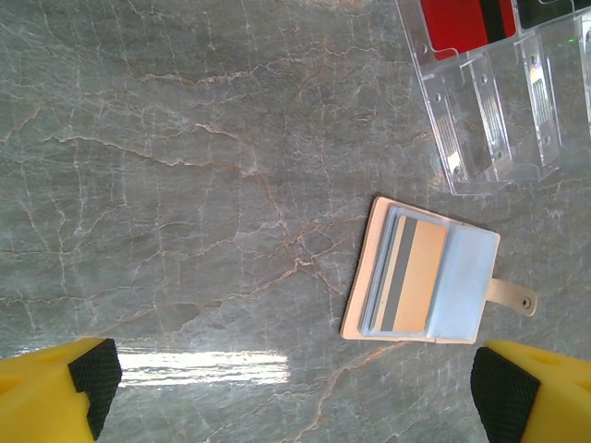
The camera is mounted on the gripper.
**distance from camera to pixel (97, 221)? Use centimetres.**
approx. 17.6 cm

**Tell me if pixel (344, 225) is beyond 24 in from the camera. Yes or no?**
no

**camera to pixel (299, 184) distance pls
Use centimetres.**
approx. 22.8 cm

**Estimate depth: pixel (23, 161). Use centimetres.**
approx. 15.9 cm

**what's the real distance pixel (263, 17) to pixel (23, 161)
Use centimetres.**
approx. 14.2 cm

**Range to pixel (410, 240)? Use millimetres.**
approx. 269 mm

